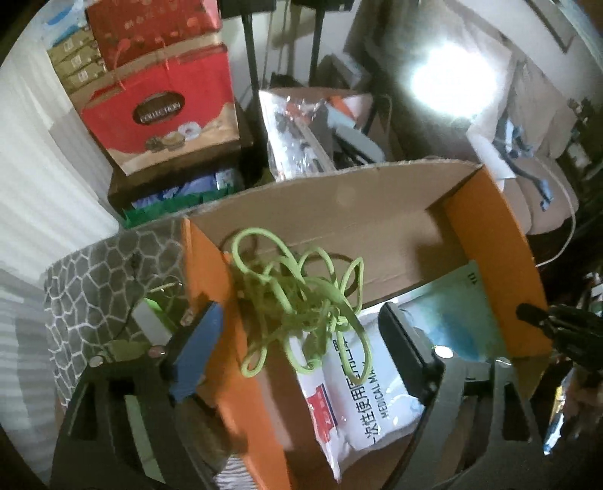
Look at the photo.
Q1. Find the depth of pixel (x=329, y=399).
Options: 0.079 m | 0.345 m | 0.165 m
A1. 0.165 m

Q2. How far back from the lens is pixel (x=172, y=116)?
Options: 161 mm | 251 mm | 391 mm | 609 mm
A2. 391 mm

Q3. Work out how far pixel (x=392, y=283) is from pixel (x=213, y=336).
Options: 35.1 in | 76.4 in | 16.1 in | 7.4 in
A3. 7.4 in

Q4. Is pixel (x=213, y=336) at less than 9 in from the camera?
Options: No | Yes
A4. Yes

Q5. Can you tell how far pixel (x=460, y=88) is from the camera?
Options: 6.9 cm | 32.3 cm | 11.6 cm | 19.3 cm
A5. 32.3 cm

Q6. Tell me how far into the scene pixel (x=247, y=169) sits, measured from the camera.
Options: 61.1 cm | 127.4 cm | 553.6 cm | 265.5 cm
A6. 61.1 cm

